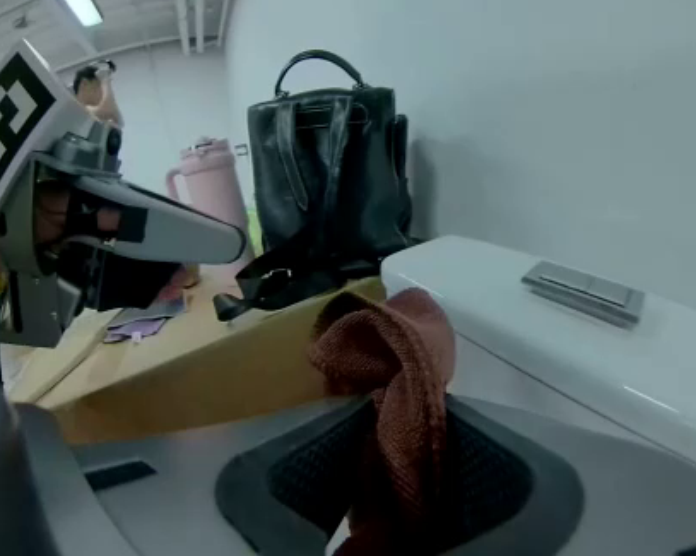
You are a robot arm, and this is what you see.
Estimate how far from the lens the spot at pixel x=491, y=47 is. No need to be exact. Write numbers in words. nine inches
Work out how far the rust-brown knitted cloth is from the camera's viewpoint. No need to be exact. Write numbers in words. four inches
what is distance of the spot at pixel x=407, y=276 to the camera
No need to be exact. Write numbers in words. nine inches
Give the pixel coordinates of the white tank. x=630, y=351
